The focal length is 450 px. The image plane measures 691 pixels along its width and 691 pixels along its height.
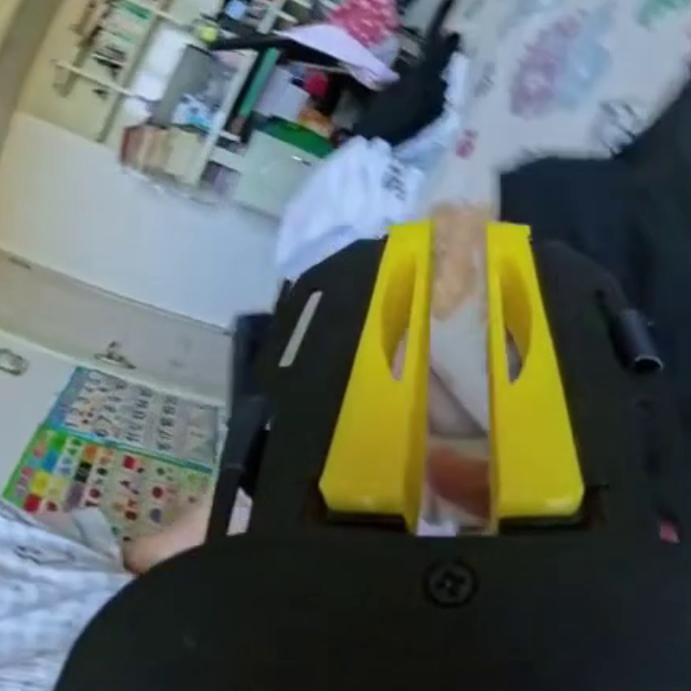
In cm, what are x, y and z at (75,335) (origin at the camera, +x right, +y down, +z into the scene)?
(-144.3, 1.1, 225.1)

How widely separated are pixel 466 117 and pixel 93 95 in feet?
8.919

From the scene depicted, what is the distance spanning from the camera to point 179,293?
2.869 meters

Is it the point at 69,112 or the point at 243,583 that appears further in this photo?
the point at 69,112

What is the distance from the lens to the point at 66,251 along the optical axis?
2600mm

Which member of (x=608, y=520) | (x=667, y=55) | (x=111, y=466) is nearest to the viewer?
(x=608, y=520)

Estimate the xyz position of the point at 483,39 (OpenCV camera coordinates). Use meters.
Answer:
(0.211, -0.500, 0.594)

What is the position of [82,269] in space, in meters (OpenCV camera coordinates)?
(-1.699, -0.390, 2.664)

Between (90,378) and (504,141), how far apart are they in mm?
2088

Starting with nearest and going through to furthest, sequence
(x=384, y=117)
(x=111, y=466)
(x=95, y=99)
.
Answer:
(x=384, y=117), (x=111, y=466), (x=95, y=99)

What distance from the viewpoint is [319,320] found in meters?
0.092

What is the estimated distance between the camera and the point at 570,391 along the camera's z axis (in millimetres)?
71

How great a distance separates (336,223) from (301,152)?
1.838m

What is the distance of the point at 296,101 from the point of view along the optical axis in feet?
7.709

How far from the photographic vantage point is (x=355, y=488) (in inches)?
2.67

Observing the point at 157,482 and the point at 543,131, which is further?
the point at 157,482

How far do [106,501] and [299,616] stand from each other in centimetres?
163.1

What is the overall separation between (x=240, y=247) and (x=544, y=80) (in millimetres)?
2545

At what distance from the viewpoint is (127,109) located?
2360 mm

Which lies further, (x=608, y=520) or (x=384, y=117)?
(x=384, y=117)

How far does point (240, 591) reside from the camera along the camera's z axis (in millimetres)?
56

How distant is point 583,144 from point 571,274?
0.360 metres

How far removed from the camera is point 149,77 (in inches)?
90.69
